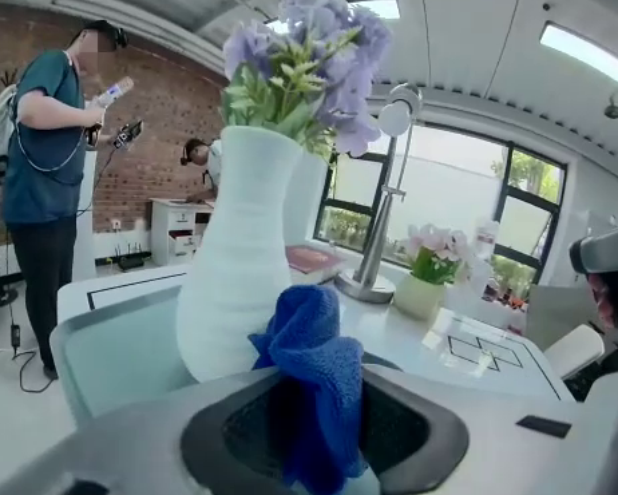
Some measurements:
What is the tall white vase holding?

The tall white vase has purple flowers with green leaves in it.

how far away is the surface at (x=300, y=264) from the pot at pixel (x=234, y=277)

1.0 feet

Not the pixel distance, the real one: how far is the surface at (x=504, y=187) from the surface at (x=359, y=173)?

7.1 feet

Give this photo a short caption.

Blue cloth and flower vase in a bright workroom

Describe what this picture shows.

A blue cloth is held up close to the camera in front of a white vase of purple flowers, with a white table, a silver lamp, large windows and people in a brick-walled room behind.

